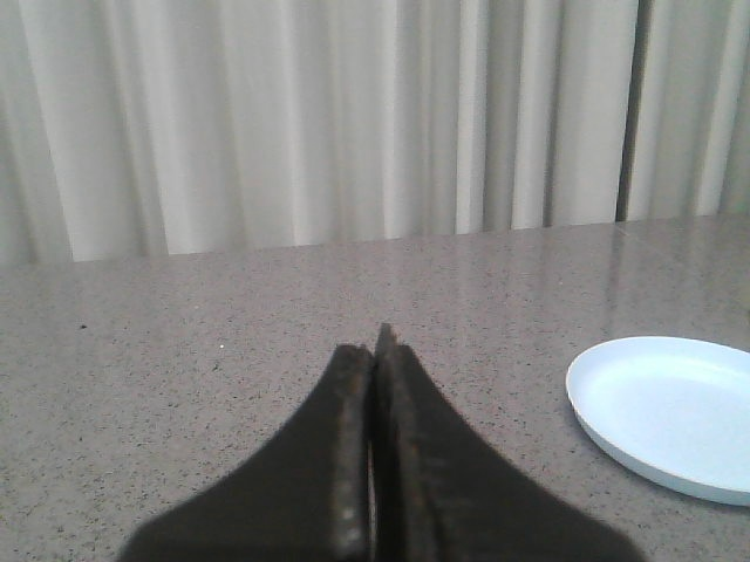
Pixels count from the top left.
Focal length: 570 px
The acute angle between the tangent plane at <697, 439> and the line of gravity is 88°.
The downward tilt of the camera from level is 23°.
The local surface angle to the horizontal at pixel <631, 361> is 27°.
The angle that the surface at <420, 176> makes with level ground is 88°.
